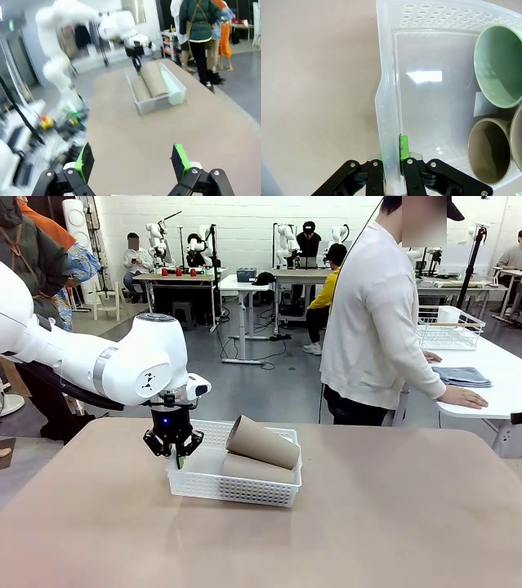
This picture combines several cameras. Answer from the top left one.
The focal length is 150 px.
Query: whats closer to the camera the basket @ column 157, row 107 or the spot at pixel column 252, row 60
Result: The basket @ column 157, row 107
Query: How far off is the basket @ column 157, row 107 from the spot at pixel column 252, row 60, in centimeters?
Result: 369.7 cm
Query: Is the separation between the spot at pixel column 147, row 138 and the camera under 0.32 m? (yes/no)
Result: No
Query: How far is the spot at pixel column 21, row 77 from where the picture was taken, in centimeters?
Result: 385.7 cm
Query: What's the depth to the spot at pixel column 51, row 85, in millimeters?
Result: 3847 mm
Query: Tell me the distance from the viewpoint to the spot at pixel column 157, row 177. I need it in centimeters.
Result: 36.9 cm
